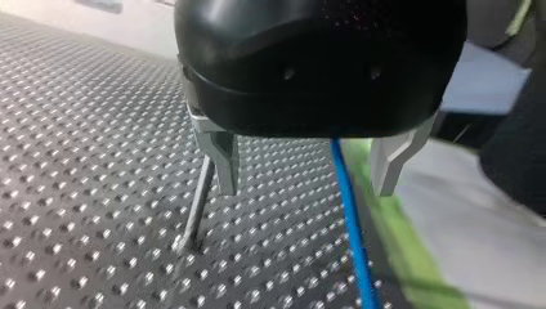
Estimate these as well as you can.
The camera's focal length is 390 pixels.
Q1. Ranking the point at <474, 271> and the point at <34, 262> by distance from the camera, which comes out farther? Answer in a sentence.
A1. I'd go with the point at <474, 271>.

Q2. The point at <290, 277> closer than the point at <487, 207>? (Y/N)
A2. Y

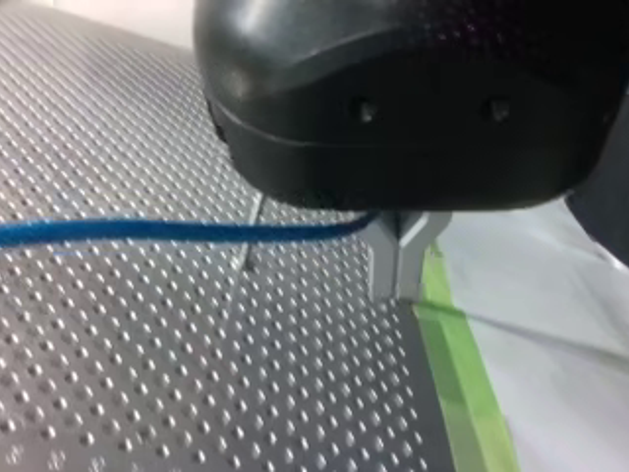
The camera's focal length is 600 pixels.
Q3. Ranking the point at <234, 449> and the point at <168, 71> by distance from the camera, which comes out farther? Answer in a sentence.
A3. I'd go with the point at <168, 71>.

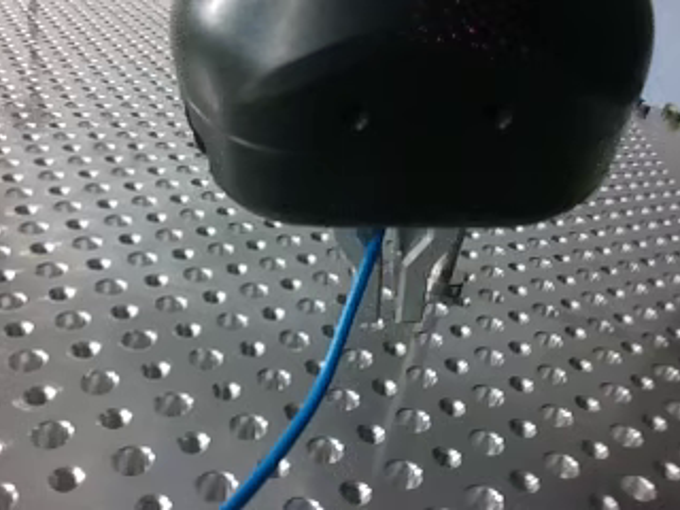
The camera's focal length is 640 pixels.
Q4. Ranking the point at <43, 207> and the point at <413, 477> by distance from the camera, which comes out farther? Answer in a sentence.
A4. I'd go with the point at <43, 207>.

